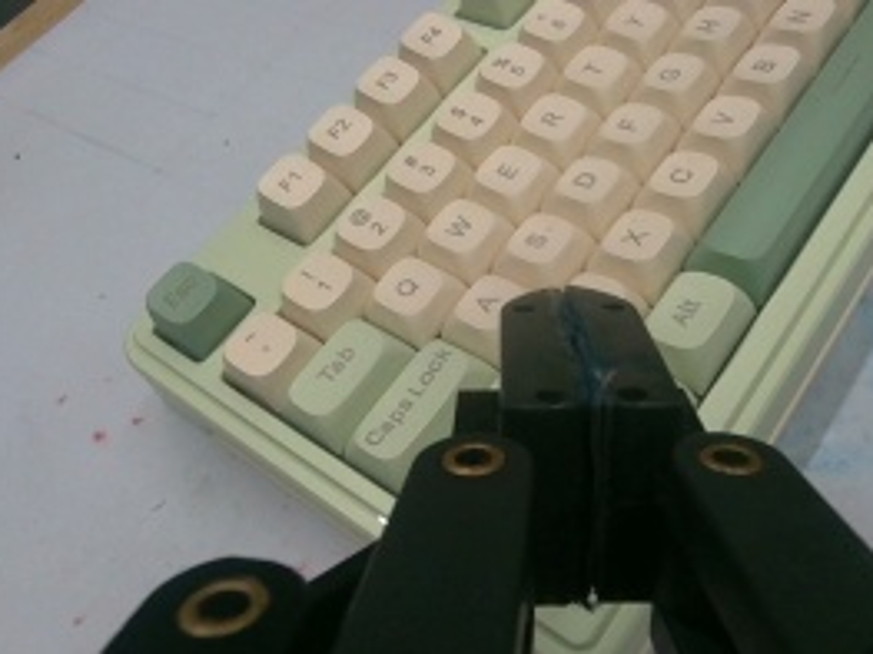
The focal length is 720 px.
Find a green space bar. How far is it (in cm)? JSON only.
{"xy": [745, 250], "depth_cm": 14.4}
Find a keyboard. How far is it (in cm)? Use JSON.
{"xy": [668, 154], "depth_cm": 16.7}
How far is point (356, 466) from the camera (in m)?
0.145
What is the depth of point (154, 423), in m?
0.200
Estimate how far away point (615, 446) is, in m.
0.085
